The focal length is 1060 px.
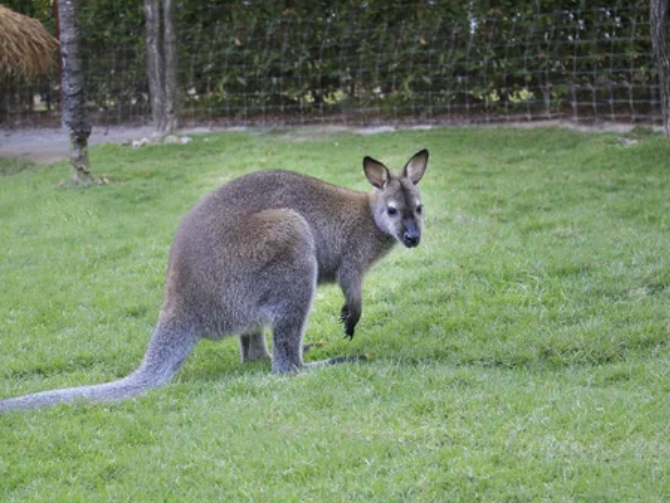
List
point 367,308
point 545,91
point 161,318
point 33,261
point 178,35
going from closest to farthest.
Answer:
point 161,318 → point 367,308 → point 33,261 → point 545,91 → point 178,35

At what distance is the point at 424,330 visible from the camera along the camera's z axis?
6.40m

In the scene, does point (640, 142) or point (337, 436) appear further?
point (640, 142)

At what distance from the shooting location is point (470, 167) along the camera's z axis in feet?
35.0

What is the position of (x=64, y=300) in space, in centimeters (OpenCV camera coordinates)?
(-189, 34, 738)

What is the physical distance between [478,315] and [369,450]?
2201mm

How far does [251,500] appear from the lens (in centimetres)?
409

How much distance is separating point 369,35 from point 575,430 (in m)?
10.3

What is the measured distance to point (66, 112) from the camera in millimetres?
11308

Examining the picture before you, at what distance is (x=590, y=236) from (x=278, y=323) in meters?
3.12

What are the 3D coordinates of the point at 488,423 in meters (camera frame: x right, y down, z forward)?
(0.68, 0.76, 4.73)

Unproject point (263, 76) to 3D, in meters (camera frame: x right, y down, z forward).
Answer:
(-1.00, -2.43, 14.81)

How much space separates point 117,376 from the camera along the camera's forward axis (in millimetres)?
5866

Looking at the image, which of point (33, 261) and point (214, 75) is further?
point (214, 75)

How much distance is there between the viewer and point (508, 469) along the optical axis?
420 centimetres

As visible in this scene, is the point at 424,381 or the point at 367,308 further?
the point at 367,308

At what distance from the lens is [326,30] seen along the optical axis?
14.5 m

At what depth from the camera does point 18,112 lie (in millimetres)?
16964

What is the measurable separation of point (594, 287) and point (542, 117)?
670 cm

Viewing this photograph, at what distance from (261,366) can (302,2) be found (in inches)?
377

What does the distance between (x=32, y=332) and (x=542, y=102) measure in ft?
26.4

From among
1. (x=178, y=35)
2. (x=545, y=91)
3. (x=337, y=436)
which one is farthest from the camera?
(x=178, y=35)

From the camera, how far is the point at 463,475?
13.6 ft
